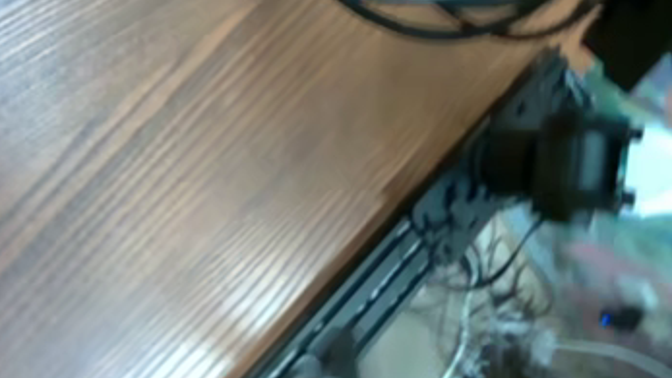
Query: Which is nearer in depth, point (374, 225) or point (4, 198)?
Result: point (4, 198)
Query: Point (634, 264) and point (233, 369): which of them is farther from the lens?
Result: point (634, 264)
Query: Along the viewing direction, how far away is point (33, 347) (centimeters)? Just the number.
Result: 41.5
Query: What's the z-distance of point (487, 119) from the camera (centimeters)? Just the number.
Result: 57.0
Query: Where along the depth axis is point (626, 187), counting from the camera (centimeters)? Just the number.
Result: 42.2
